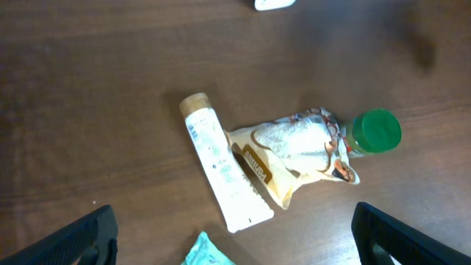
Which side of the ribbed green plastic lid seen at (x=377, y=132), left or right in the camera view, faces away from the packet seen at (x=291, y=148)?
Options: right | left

right

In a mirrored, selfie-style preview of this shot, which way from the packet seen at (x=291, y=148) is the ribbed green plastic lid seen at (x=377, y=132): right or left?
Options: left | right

left

